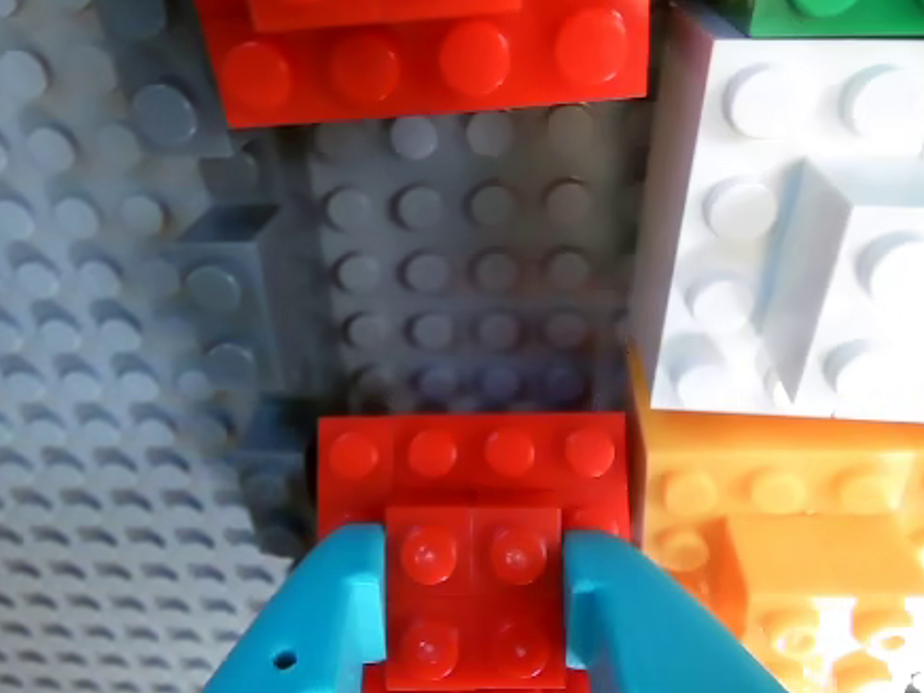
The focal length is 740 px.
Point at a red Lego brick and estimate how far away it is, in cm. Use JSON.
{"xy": [573, 47], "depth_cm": 4.8}
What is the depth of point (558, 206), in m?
0.075
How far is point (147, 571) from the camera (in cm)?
11.4
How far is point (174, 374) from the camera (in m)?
0.093
